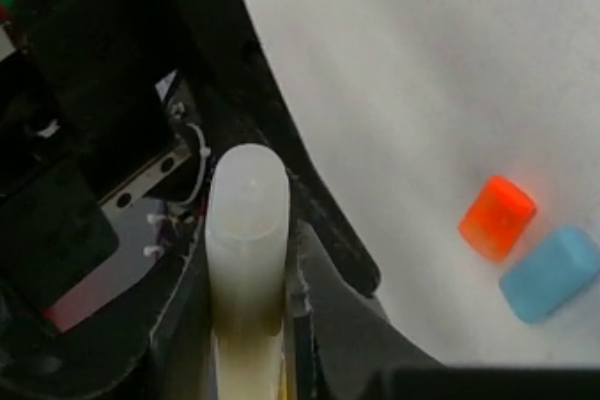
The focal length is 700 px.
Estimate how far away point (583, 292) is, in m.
0.283
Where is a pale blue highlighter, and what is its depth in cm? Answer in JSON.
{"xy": [561, 266], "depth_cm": 27.2}
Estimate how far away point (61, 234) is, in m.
0.213
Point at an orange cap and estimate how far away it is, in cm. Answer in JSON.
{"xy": [503, 209], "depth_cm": 30.8}
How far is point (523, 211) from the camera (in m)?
0.304
